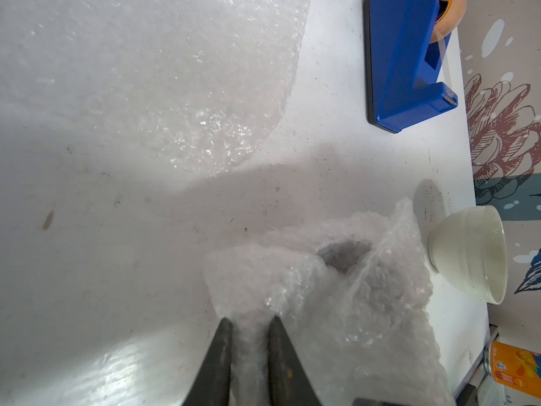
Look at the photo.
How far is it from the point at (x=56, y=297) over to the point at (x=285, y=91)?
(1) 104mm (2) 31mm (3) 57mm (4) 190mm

4

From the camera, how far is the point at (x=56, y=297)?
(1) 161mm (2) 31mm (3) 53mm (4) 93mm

4

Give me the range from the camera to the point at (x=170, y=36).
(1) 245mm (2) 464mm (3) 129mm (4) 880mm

3

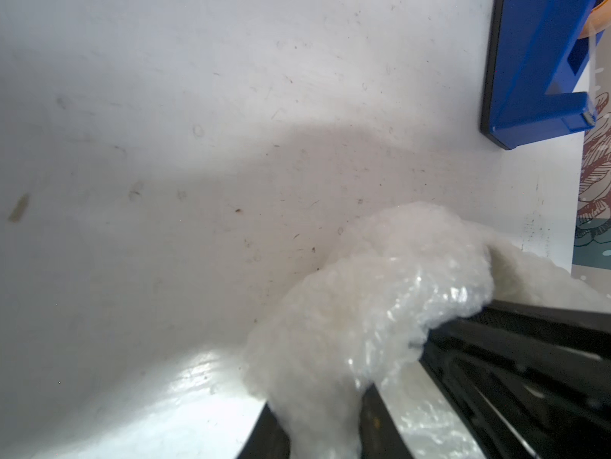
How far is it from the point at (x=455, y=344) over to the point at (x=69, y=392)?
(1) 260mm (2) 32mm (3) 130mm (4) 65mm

3

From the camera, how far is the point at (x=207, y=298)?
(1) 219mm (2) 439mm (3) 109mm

3

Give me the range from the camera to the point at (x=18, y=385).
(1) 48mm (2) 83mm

2

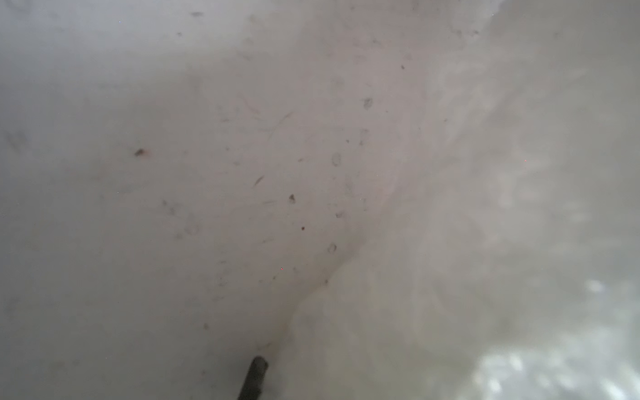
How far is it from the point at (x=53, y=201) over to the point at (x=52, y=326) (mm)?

27mm.

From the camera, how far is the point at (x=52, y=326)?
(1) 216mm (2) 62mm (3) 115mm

2

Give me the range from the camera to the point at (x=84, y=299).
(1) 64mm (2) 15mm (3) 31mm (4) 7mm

1

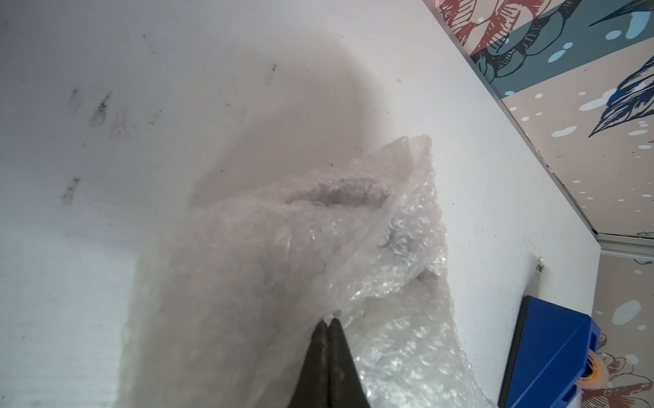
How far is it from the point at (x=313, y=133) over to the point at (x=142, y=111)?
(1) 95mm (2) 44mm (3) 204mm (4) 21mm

1

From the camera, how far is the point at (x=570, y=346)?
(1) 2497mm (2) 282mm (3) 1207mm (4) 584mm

2

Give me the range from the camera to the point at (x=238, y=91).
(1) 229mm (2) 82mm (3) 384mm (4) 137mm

4

